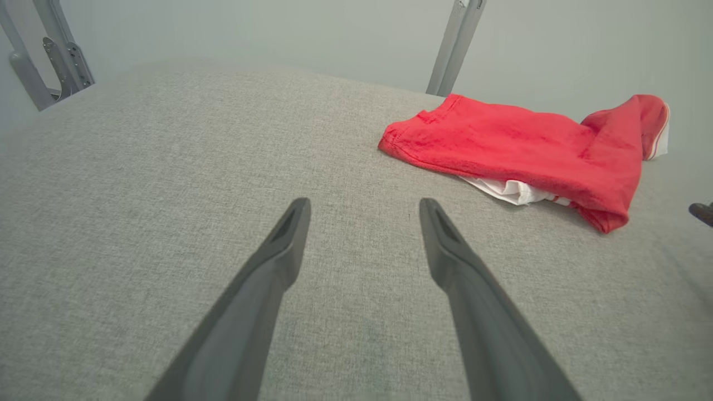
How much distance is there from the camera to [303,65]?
71.2 cm

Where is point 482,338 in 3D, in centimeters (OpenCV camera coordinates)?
(2.8, 3.3, 6.0)

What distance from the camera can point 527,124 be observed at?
31.1 centimetres

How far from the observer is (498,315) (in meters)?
0.062

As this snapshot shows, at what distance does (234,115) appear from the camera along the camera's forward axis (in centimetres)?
28.0

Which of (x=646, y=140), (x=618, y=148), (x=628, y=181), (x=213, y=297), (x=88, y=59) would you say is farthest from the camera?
(x=88, y=59)

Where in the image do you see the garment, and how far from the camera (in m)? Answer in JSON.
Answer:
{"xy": [517, 150], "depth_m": 0.273}

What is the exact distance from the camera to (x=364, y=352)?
14.7cm

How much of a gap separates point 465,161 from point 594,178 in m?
0.106

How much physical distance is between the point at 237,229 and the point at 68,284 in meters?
0.094

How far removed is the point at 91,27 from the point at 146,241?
0.884 metres

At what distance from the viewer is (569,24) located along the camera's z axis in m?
0.616

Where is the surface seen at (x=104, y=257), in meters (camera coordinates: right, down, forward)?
(-0.151, 0.040, 0.158)

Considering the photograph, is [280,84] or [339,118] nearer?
[339,118]

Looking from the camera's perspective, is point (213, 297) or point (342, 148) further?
point (342, 148)

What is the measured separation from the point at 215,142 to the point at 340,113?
13.7cm

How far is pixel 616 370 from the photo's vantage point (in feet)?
0.514

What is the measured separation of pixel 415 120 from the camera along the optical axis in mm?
296
